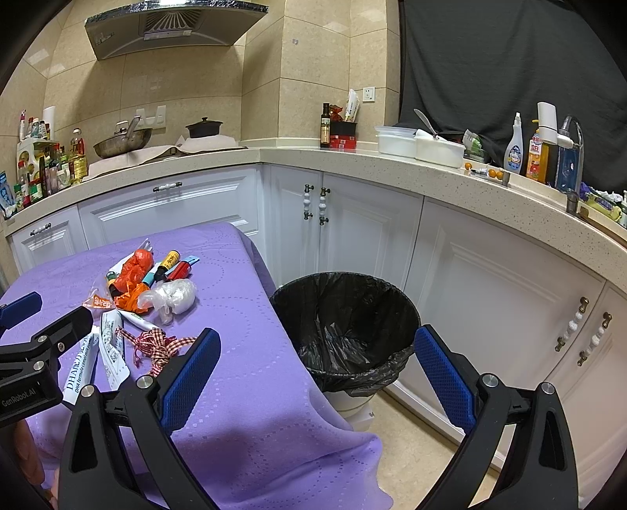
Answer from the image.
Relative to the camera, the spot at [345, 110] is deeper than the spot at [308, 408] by 87.4 cm.
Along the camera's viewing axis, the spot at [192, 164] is 76.3 cm out.
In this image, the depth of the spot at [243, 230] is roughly 104.5 cm.
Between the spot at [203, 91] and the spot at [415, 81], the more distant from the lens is the spot at [203, 91].
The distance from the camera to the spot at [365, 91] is 103.0 cm.
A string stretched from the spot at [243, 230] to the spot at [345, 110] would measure 80.9 cm.
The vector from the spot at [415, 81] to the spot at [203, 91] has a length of 118.9 cm.
